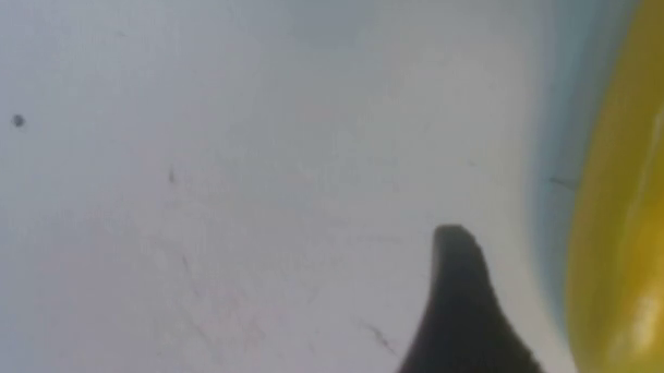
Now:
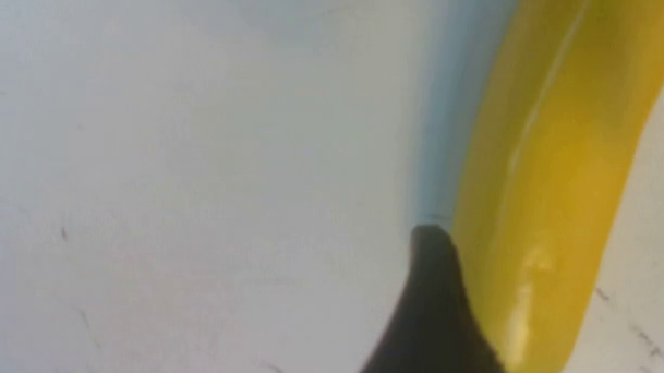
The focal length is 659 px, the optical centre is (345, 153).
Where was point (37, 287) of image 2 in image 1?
[142, 229]
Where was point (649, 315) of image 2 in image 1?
out of view
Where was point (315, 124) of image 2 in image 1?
[433, 79]
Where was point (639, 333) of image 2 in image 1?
out of view
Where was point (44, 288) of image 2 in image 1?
[148, 230]
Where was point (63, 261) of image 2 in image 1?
[169, 204]
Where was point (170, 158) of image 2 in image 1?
[282, 107]
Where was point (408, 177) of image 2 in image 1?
[528, 140]
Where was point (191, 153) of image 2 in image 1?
[303, 102]
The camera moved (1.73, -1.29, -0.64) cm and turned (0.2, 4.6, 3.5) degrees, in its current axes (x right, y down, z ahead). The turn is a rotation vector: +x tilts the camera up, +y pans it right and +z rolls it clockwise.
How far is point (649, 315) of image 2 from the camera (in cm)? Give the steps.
Match in image 1: out of view, so can't triangulate
Estimated depth: about 19.9 cm
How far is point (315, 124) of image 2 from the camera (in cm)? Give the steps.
Match in image 1: (433, 79)
Lens distortion: small
Without the rotation = (433, 79) rotated by (-0.2, -4.6, -3.5) degrees = (375, 78)
Shift in x = 375 - 315 = 60 px
Pixels from centre = 375 - 345 = 30 px
Depth = (focal length * move right - pixels from centre * move ahead) / shift = (659 * 1.73 - 30 * (-0.64)) / 60 = (1140.07 - (-19.2)) / 60 = 1159.27 / 60 = 19.3 cm
